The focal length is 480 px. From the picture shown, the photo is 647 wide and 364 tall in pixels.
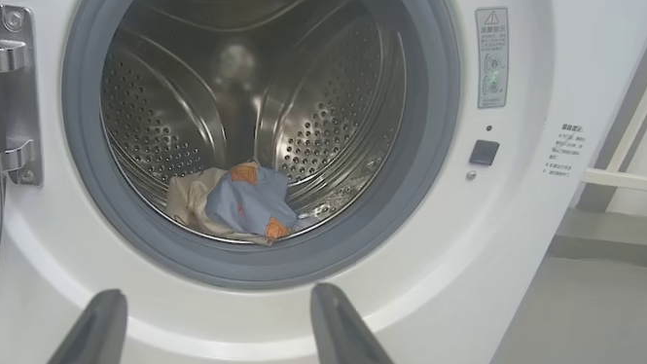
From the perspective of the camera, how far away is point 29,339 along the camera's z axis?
401 millimetres

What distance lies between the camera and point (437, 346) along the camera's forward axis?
1.687 ft

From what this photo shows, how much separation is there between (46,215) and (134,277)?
9.9 cm

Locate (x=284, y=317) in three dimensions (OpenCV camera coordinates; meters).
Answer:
(-0.039, 0.140, 0.480)

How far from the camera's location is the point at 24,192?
0.362 m

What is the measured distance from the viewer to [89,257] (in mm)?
400

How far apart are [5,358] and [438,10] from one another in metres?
0.495

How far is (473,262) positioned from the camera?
47.8 cm

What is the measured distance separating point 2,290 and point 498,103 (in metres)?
0.461

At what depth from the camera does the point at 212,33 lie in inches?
24.63

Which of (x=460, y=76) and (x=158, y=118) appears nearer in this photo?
(x=460, y=76)

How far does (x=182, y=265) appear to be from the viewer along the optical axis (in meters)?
0.430

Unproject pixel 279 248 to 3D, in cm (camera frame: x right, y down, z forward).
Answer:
(-4.4, 7.0, 48.6)

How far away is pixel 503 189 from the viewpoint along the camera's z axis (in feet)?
1.534

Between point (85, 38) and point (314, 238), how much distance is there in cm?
28.0

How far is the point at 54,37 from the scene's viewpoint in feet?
1.073

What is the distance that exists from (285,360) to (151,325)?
14.1 cm

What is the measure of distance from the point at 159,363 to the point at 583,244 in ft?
4.254

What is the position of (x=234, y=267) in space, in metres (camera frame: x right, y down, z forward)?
(-0.084, 0.083, 0.449)

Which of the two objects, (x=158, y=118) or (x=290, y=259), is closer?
(x=290, y=259)
